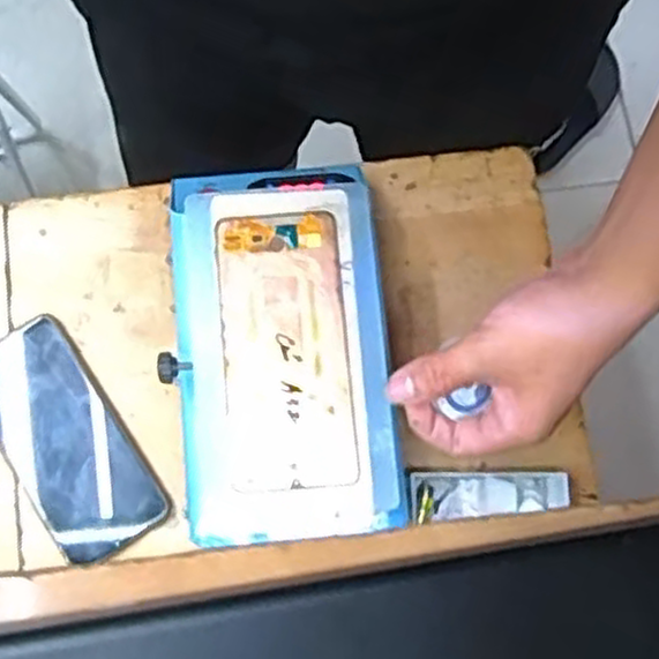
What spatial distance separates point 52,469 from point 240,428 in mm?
180

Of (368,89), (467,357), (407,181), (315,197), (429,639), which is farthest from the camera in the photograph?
(407,181)

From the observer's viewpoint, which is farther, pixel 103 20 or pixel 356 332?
pixel 103 20

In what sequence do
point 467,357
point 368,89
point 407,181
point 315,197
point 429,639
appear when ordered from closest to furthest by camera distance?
point 429,639
point 467,357
point 315,197
point 368,89
point 407,181

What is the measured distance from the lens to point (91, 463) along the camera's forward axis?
0.586m

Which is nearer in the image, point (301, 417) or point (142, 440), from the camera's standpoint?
point (301, 417)

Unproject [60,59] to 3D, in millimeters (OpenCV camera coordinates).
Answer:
(-447, -450, 1387)

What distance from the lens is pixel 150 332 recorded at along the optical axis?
61.7cm

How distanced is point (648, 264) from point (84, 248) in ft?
1.268

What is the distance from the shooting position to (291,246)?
49.6 cm

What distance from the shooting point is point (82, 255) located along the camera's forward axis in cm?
62.0

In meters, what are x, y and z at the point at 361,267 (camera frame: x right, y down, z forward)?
(0.018, -0.037, 0.500)

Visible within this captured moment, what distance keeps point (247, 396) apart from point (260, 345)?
1.15 inches

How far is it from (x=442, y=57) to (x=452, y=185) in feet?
0.531

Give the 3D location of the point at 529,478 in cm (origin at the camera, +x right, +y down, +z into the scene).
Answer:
(13.4, 10.0, 60.9)

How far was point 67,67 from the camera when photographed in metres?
1.381

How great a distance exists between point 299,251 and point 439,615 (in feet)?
1.061

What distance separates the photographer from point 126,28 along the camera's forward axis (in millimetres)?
586

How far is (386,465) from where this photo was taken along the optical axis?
480mm

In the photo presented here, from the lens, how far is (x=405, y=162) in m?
0.655

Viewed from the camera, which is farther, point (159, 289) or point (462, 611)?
point (159, 289)

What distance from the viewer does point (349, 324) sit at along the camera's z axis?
1.616 ft

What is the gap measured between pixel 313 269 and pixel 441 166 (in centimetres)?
20.5
